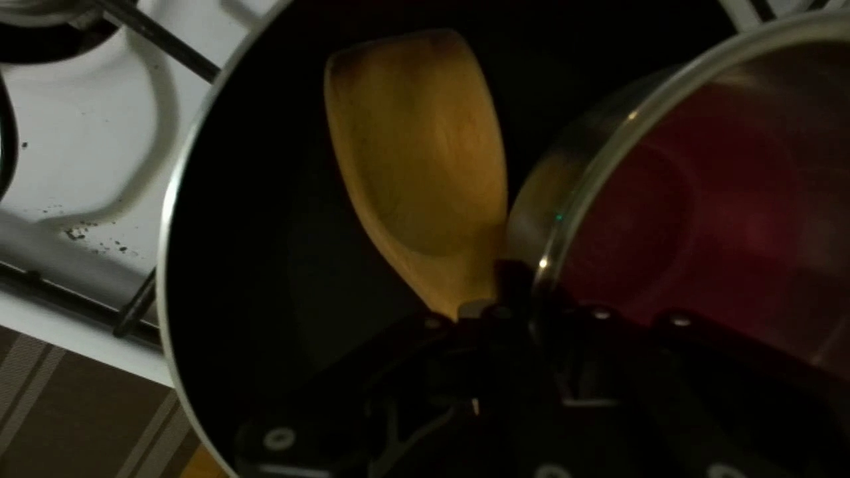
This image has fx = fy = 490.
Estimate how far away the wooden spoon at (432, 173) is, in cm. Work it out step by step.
Real size ≈ 7.2 cm
Edges: (350, 197), (504, 153)
Size in the image = √((504 − 350)² + (197 − 153)²) = 160 px
Distance = focal length × real size / size in the image = 490 × 7.2 / 160 = 22.1 cm
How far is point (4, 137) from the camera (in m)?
0.158
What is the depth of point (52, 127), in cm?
20.4
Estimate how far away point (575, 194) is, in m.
0.133
